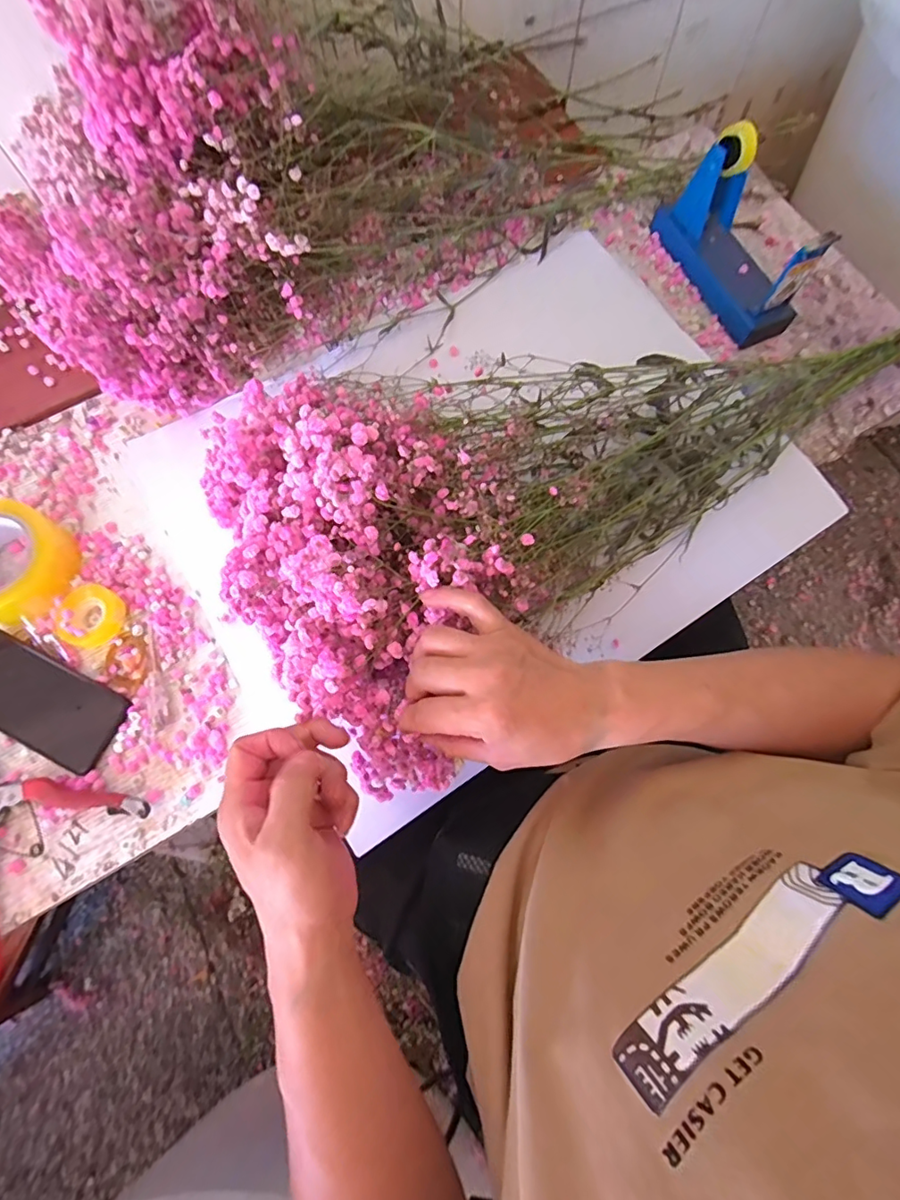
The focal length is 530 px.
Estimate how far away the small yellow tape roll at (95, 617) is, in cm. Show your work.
Opposite edges: (54, 620), (128, 620)
True span ≈ 7.1 cm
Span in pixels = 128 − 54 = 74 px
Distance = focal length × true span ÷ span in pixels = 530 × 7.1 ÷ 74 = 50.9 cm
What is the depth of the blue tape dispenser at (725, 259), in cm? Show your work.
Opposite edges: (689, 179), (795, 317)
True span ≈ 19.2 cm
Span in pixels = √((795 − 689)² + (317 − 179)²) = 174 px
Distance = focal length × true span ÷ span in pixels = 530 × 19.2 ÷ 174 = 58.5 cm
